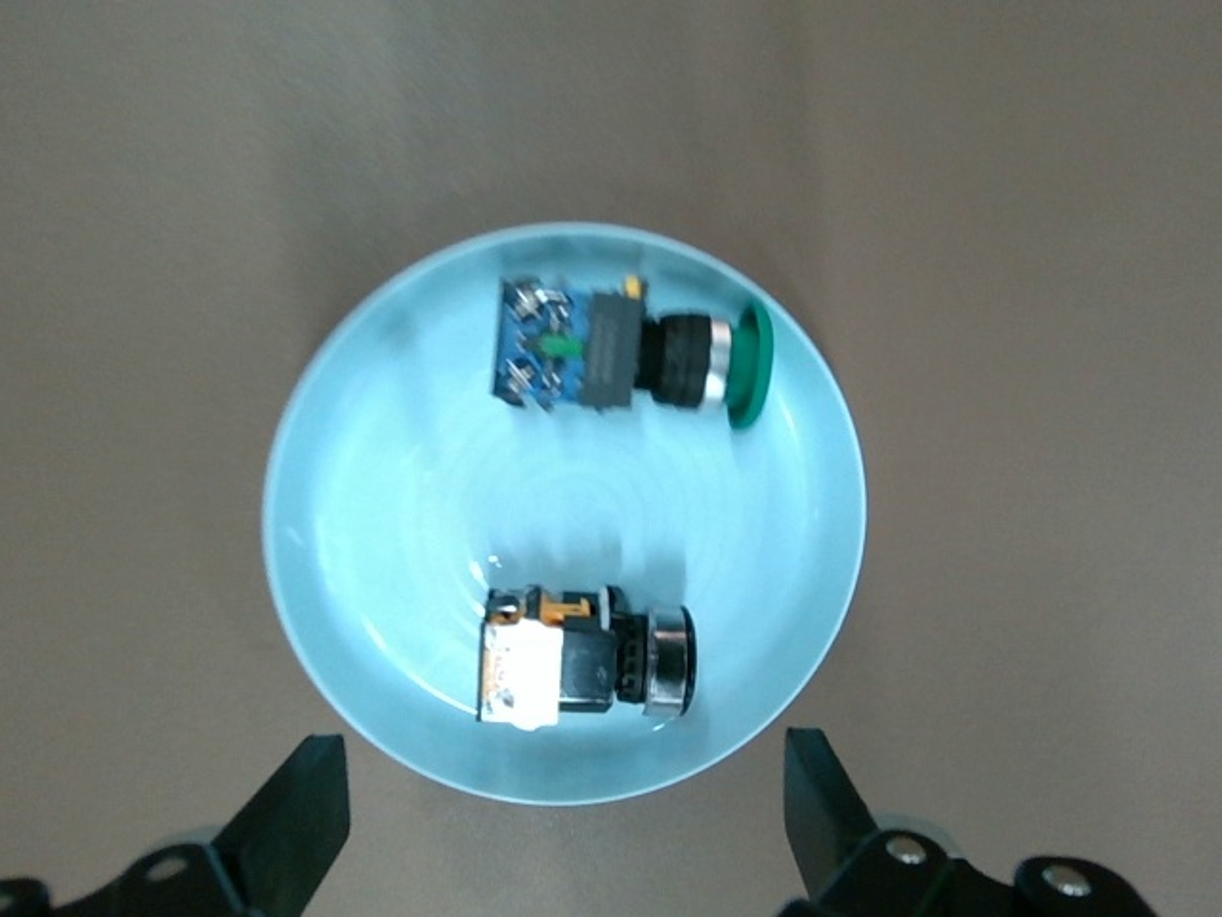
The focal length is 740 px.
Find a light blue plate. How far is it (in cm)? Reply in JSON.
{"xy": [417, 495], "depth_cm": 23.8}
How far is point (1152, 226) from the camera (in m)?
0.253
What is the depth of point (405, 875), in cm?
26.8
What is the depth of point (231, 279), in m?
0.219
